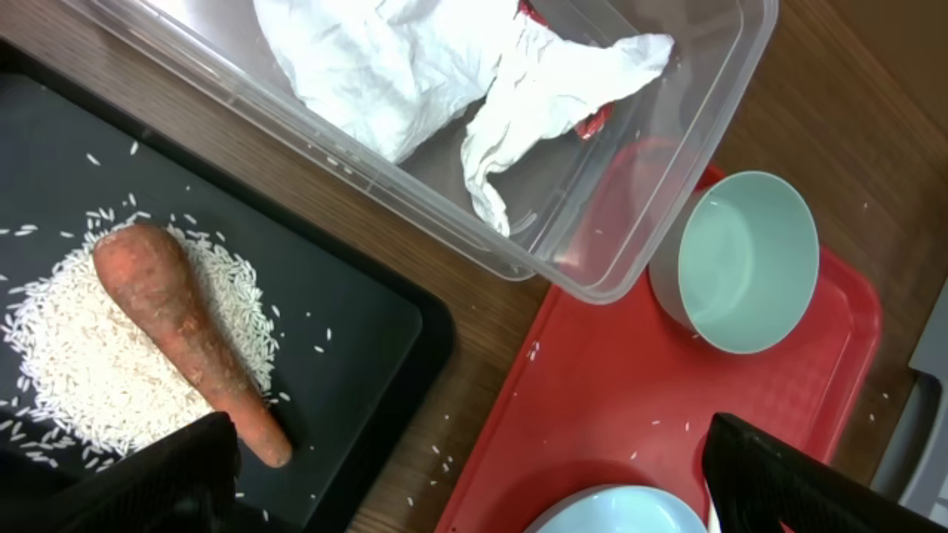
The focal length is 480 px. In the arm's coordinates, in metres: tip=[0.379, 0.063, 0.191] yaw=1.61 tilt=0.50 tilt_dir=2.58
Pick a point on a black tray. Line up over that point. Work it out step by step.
Black tray: at (357, 385)
Spot straight below the gripper: (373, 308)
Error right in the picture ~ -0.010 m
Error up in the picture ~ -0.047 m
Picture right, in the arm's axes = (cos(yaw), sin(yaw)) = (cos(1.61), sin(1.61)) = (-0.039, 0.999)
Picture up, in the arm's axes = (-sin(yaw), cos(yaw)) = (-0.999, -0.039)
Move = error right * picture right + error up * picture up = -0.010 * (-0.039, 0.999) + (-0.047) * (-0.999, -0.039) = (0.047, -0.008) m
New position = tip + move = (0.379, 0.063) + (0.047, -0.008) = (0.426, 0.055) m
Length of the move = sqrt(0.047**2 + (-0.008)**2) = 0.048 m
Lined up before the move (within 0.02 m)? 0.048 >= 0.02, so no
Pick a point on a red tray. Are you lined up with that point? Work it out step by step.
Red tray: at (616, 387)
Spot straight below the gripper: (373, 308)
Error right in the picture ~ 0.170 m
Error up in the picture ~ -0.062 m
Picture right, in the arm's axes = (cos(yaw), sin(yaw)) = (cos(1.61), sin(1.61)) = (-0.039, 0.999)
Picture up, in the arm's axes = (-sin(yaw), cos(yaw)) = (-0.999, -0.039)
Move = error right * picture right + error up * picture up = 0.170 * (-0.039, 0.999) + (-0.062) * (-0.999, -0.039) = (0.055, 0.172) m
New position = tip + move = (0.379, 0.063) + (0.055, 0.172) = (0.434, 0.235) m
Length of the move = sqrt(0.055**2 + 0.172**2) = 0.181 m
Lined up (within 0.02 m)? 0.181 >= 0.02, so no
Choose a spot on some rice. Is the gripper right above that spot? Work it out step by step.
Rice: at (116, 397)
Spot straight below the gripper: (373, 308)
Error right in the picture ~ -0.133 m
Error up in the picture ~ -0.043 m
Picture right, in the arm's axes = (cos(yaw), sin(yaw)) = (cos(1.61), sin(1.61)) = (-0.039, 0.999)
Picture up, in the arm's axes = (-sin(yaw), cos(yaw)) = (-0.999, -0.039)
Move = error right * picture right + error up * picture up = -0.133 * (-0.039, 0.999) + (-0.043) * (-0.999, -0.039) = (0.048, -0.131) m
New position = tip + move = (0.379, 0.063) + (0.048, -0.131) = (0.427, -0.068) m
Length of the move = sqrt(0.048**2 + (-0.131)**2) = 0.140 m
Lined up (within 0.02 m)? 0.140 >= 0.02, so no
